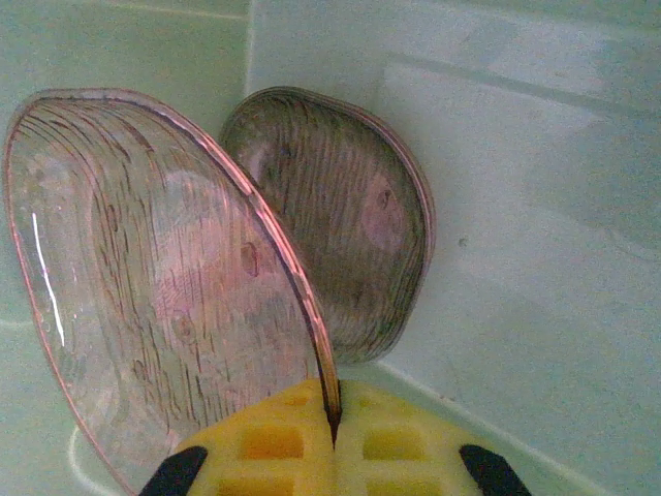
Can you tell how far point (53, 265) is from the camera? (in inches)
5.7
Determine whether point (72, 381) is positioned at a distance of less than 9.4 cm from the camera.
Nope.
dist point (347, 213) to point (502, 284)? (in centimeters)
8.4
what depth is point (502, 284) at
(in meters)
0.198
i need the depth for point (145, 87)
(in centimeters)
19.9
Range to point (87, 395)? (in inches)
6.2
